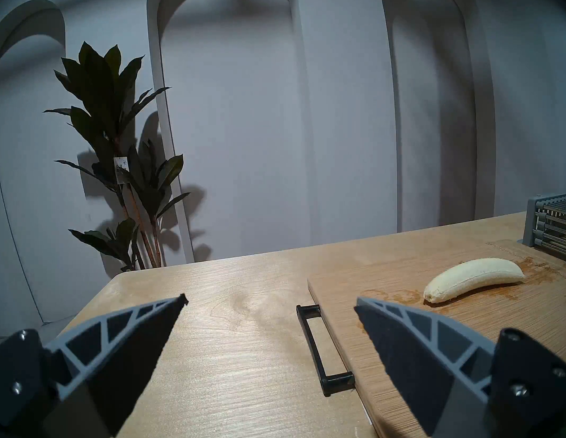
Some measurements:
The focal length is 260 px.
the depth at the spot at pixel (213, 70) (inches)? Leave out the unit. 56.6
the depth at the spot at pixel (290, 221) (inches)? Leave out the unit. 66.3
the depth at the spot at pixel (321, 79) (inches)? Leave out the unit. 53.5
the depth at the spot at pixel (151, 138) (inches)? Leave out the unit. 50.5
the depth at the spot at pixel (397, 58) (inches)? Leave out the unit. 61.8
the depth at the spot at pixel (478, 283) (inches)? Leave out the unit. 10.7
